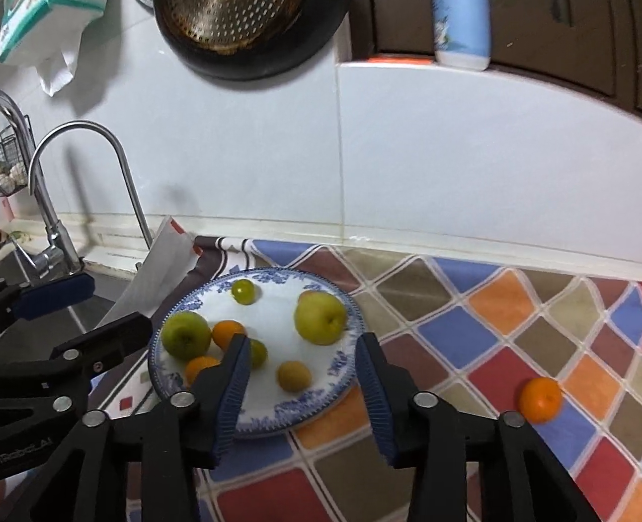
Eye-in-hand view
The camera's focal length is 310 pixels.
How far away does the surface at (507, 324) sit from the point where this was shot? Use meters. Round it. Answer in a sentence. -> From the lens, the surface at (507, 324) is about 0.30 m away.
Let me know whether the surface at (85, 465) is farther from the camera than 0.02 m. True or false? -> true
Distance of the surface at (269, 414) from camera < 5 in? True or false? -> false
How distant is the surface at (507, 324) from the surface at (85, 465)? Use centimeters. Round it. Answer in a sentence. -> The distance separating the surface at (85, 465) and the surface at (507, 324) is roughly 37 cm.
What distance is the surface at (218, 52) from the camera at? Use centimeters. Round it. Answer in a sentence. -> The distance from the camera to the surface at (218, 52) is 25 cm.
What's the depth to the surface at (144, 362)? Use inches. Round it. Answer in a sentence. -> Measured from the camera, the surface at (144, 362) is 11 in away.
